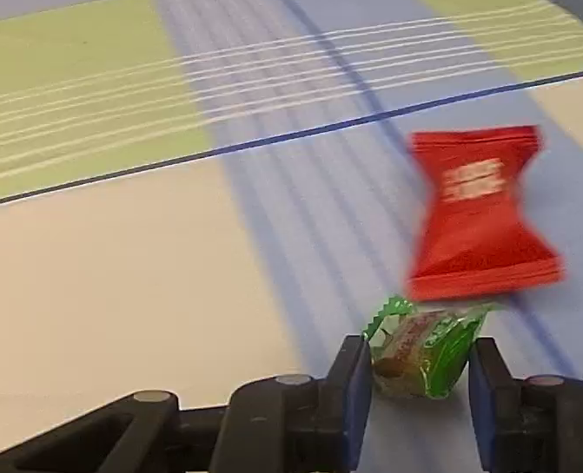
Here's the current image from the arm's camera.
Question: Would you say the surface at (569, 60) lies more than 70cm from where the camera is? True or false?
Answer: False.

Question: Check which of the surface at (51, 373) and the surface at (370, 269) is farther from the camera. Tell me briefly.
Answer: That would be the surface at (370, 269).

Question: If I'm looking through this camera, how far away is the surface at (319, 22)? [centimetres] Tell me briefly.
Answer: It's about 33.9cm away.

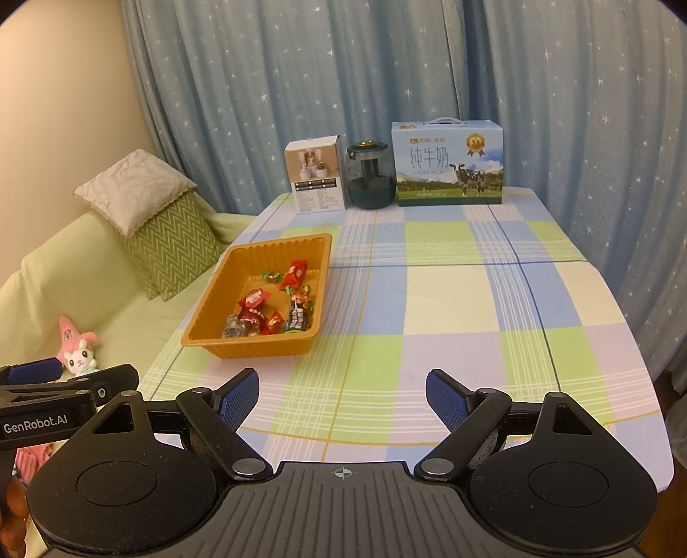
Question: Would you say the surface at (535, 301) lies more than 20cm from where the camera is? True or false?
Answer: True.

Question: Check which of the surface at (119, 238) and the surface at (260, 405) is farther from the camera. Tell me briefly.
Answer: That would be the surface at (119, 238).

Question: If I'm looking through this camera, how far away is the surface at (259, 57)? [centimetres] Tell me briefly.
Answer: It's about 93.6cm away.

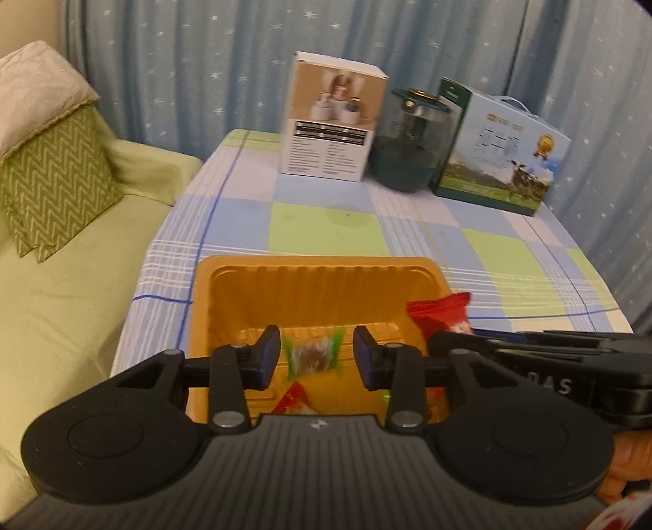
Question: Would you say the surface at (282, 410) lies more than 40cm from where the camera is? True or false?
Answer: False.

Question: Check which of the surface at (133, 272) and the surface at (94, 313) is farther from the camera. Tell me briefly.
Answer: That would be the surface at (133, 272).

Question: If I'm looking through this camera, how far away is the surface at (128, 89)? [centimetres] Tell me briefly.
Answer: It's about 82.9cm away.

